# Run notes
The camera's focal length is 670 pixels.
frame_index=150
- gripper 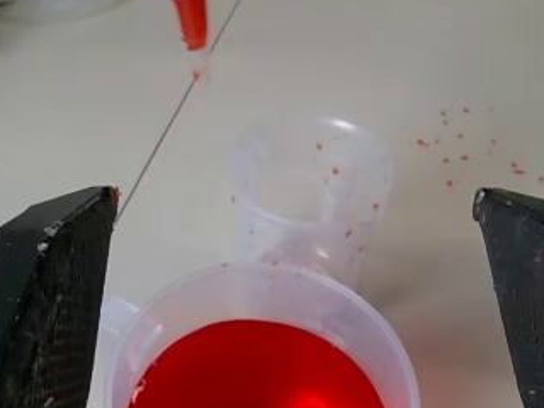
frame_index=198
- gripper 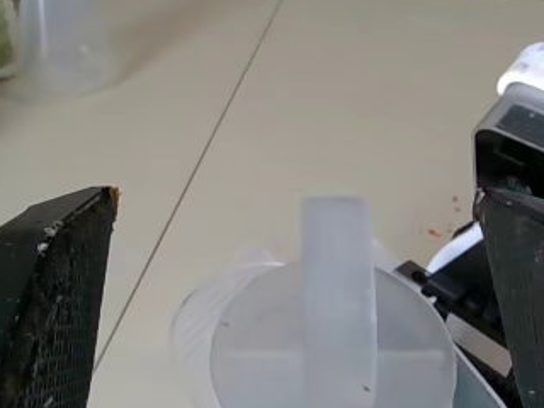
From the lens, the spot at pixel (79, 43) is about 0.54 metres away.
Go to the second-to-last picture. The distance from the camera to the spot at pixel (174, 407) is 0.25 metres.
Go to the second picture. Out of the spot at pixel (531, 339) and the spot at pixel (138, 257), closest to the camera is the spot at pixel (531, 339).
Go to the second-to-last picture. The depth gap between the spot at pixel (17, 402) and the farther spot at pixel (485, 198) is 0.04 metres.
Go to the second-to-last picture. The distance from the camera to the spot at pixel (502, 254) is 0.09 metres.
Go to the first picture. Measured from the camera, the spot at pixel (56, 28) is 0.54 metres away.
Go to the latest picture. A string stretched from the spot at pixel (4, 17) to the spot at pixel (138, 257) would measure 0.28 metres.
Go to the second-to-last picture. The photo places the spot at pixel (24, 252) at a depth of 0.07 metres.
